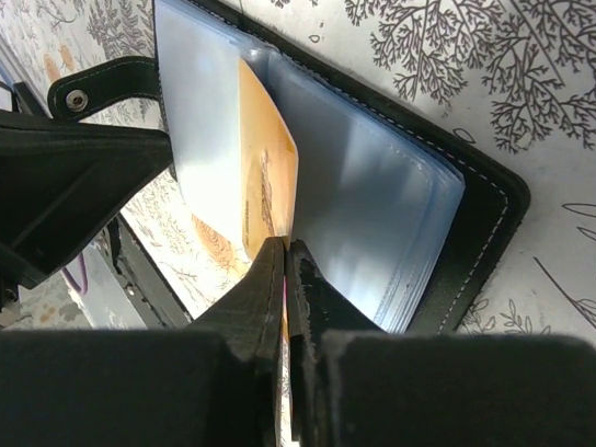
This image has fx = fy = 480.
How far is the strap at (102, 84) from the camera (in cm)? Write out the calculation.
Real size ≈ 1.8 cm
Endpoints: (98, 65), (107, 106)
Apparent size = √((107 - 98)² + (106 - 65)²) = 42 px
Depth = focal length × real size / apparent size = 480 × 1.8 / 42 = 20.6 cm
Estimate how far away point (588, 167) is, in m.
0.090
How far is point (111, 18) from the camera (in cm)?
23.4
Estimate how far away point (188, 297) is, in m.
0.320
